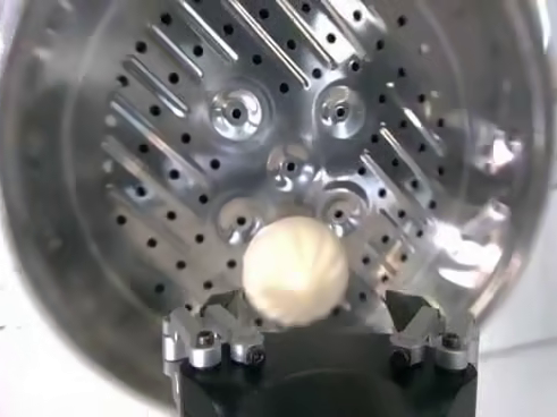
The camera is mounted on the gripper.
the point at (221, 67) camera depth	0.258 meters
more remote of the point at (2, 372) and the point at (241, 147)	the point at (2, 372)
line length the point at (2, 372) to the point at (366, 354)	0.457 meters
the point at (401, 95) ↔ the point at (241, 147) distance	0.128 meters
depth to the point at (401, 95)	0.280 meters
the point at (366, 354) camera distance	0.151 meters
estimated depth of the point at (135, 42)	0.241 meters
